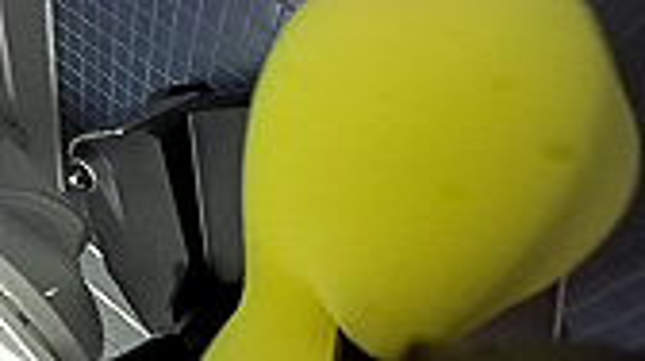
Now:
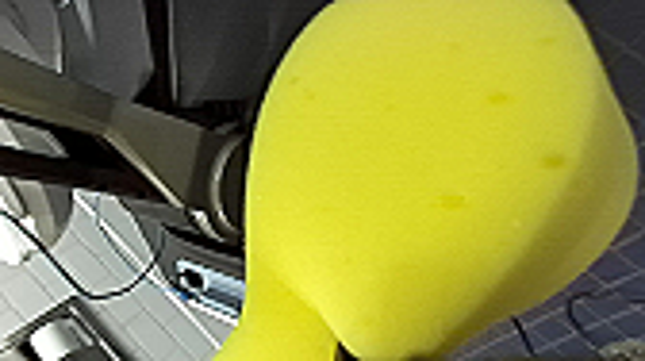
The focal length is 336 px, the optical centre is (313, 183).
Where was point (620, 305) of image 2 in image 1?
out of view
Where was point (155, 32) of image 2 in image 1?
[188, 239]
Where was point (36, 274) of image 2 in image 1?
out of view
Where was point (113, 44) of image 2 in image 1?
[145, 239]
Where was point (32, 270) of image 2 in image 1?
out of view
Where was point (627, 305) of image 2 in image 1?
out of view
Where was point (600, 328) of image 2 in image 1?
out of view
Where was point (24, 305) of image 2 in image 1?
out of view
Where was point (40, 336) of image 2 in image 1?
out of view
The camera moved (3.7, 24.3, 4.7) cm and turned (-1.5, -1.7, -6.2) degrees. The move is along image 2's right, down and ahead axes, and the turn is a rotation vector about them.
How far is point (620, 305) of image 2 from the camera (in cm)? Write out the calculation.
Same point in image 1: out of view, so can't triangulate
Depth: about 58.4 cm
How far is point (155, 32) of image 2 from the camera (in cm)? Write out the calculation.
Same point in image 1: (188, 239)
Lens distortion: small
Without the rotation = (188, 239) rotated by (1.5, 1.7, 6.2) degrees = (195, 216)
Parallax in y = 216 - 32 = 184 px
Pixels from centre = 216 - 183 = 33 px
Depth = (focal length * move down - pixels from centre * move ahead) / parallax = (336 * 24.3 - 33 * 4.7) / 184 = (8164.8 - 155.1) / 184 = 8009.7 / 184 = 43.5 cm
